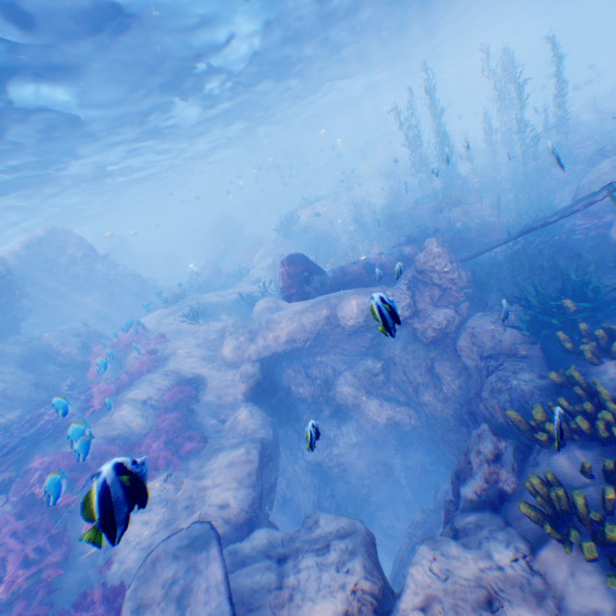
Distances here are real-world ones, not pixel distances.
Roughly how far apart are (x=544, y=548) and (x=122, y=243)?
48.3m

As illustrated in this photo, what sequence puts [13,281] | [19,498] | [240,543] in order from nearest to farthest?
[240,543] → [19,498] → [13,281]

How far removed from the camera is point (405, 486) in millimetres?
15477

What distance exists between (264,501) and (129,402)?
646 centimetres

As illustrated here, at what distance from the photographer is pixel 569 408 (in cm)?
520

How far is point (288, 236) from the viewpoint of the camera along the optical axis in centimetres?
2756

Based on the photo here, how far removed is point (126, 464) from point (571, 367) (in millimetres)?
7511

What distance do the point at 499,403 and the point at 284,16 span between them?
1863 cm

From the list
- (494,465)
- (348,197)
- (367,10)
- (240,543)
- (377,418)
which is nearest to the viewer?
(494,465)

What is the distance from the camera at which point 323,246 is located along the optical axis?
79.7 feet

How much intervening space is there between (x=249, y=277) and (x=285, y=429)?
47.5 feet

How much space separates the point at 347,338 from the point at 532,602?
10502 millimetres

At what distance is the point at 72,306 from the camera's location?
22156mm

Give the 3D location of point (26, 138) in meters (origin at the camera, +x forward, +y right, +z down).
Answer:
(14.83, -13.55, -8.18)

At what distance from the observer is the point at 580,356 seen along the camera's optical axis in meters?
6.39

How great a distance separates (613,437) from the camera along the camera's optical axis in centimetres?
444

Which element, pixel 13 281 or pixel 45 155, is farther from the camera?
pixel 45 155

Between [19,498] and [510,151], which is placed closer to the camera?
[19,498]

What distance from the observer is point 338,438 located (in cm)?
1380

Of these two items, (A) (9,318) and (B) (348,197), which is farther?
(B) (348,197)

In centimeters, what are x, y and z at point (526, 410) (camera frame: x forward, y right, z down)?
(627, 445, 209)

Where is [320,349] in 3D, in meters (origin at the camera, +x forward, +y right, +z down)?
(14.59, 0.57, 1.98)

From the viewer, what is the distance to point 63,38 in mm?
9914
